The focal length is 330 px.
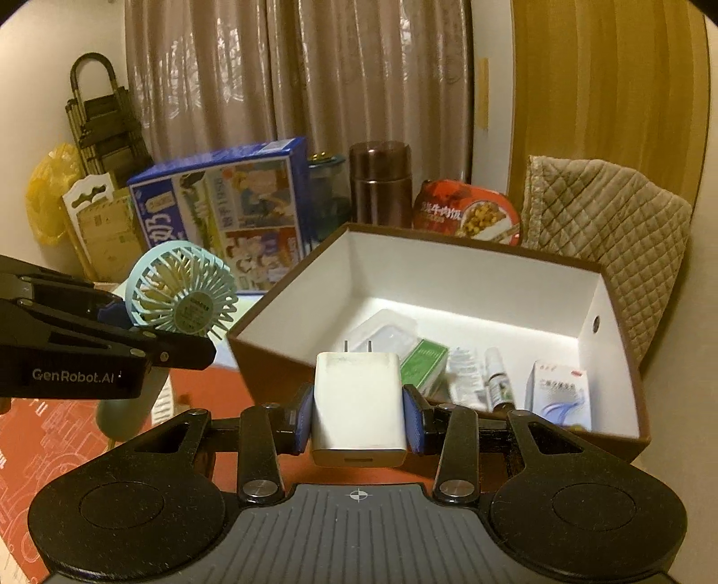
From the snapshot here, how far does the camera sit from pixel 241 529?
45 mm

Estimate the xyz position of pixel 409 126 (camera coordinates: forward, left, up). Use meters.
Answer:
(1.237, -0.214, 0.765)

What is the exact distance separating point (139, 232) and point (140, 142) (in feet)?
3.227

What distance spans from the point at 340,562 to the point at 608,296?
375 mm

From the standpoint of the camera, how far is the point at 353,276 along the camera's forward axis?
0.488 meters

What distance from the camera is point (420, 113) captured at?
1210 millimetres

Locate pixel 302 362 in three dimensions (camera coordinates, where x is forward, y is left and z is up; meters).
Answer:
(0.238, 0.040, -0.037)

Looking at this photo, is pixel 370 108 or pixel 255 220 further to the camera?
pixel 370 108

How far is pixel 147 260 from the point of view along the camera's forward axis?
14.7cm

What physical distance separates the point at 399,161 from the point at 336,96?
3.497 ft

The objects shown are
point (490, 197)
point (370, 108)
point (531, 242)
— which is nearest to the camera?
point (490, 197)

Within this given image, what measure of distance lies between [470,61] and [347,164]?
0.943 metres

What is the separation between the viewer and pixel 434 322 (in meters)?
0.443

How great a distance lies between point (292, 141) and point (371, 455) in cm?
43.7

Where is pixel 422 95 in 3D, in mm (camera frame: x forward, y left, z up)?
(1165, -266, 887)

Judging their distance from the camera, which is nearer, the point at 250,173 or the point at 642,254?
the point at 250,173

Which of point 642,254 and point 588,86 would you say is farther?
point 642,254

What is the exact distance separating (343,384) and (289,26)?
5.246ft

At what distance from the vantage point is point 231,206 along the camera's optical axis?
1.414ft

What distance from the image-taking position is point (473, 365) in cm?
36.6

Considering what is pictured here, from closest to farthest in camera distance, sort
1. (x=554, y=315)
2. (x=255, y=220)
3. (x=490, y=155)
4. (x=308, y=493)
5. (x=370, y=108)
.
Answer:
(x=308, y=493) → (x=554, y=315) → (x=255, y=220) → (x=490, y=155) → (x=370, y=108)

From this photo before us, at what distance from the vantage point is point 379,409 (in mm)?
123

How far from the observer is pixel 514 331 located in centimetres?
41.5
